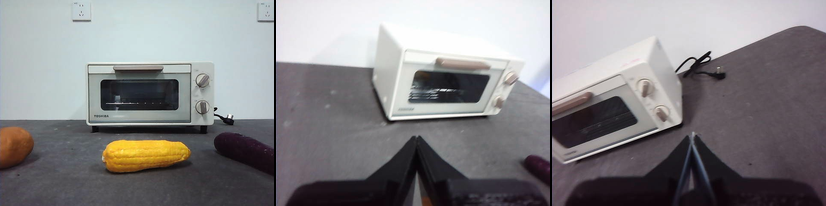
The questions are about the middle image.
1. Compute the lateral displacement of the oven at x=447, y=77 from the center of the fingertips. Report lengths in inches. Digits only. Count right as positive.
2.9
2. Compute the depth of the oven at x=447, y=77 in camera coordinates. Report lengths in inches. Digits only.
18.3
